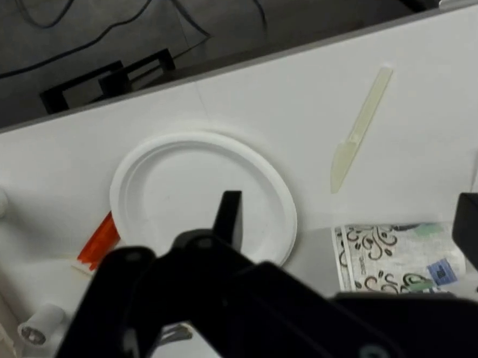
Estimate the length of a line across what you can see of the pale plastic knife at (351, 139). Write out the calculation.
Real size ≈ 13.9 cm
Edge pixels: (330, 185), (384, 67)
Apparent size = sqrt((384 - 330)^2 + (185 - 67)^2) = 130 px
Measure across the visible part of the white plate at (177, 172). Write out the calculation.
Real size ≈ 21.7 cm
Edge pixels: (110, 188), (293, 201)
Apparent size = sqrt((293 - 110)^2 + (201 - 188)^2) = 183 px
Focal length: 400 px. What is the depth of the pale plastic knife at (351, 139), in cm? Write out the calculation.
Depth = focal length * real size / apparent size = 400 * 13.9 / 130 = 42.8 cm
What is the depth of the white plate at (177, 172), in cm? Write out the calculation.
Depth = focal length * real size / apparent size = 400 * 21.7 / 183 = 47.4 cm
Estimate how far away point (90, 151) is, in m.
0.477
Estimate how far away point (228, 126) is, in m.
0.435
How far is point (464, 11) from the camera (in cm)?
34.8
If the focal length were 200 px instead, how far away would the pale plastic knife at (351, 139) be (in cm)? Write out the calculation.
Depth = focal length * real size / apparent size = 200 * 13.9 / 130 = 21.4 cm
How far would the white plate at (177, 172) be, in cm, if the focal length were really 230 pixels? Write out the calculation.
Depth = focal length * real size / apparent size = 230 * 21.7 / 183 = 27.3 cm
